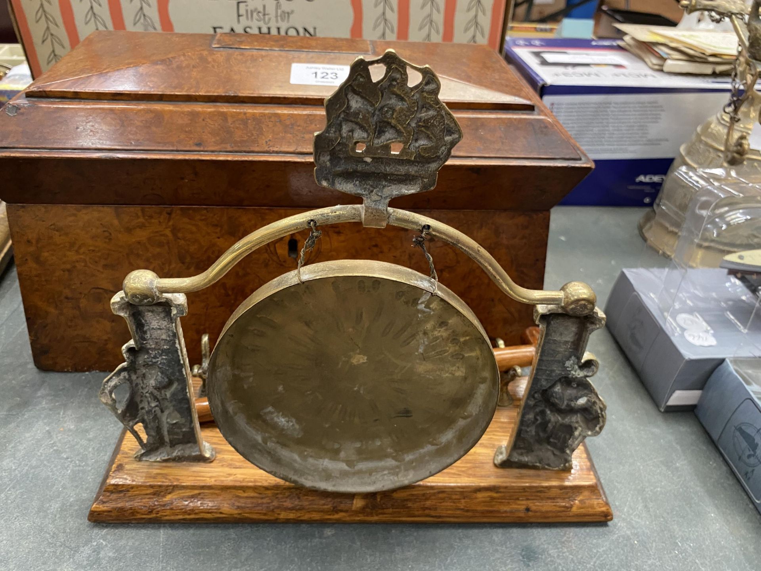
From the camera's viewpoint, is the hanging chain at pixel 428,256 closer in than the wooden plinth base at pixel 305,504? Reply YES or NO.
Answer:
YES
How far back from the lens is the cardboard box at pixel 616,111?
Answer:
81 centimetres
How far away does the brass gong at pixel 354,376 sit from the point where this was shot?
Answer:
48 centimetres
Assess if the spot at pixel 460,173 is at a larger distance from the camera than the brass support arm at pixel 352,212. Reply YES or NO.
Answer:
YES
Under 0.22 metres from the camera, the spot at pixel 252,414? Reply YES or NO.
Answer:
NO
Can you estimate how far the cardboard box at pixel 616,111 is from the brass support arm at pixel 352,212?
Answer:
46 centimetres
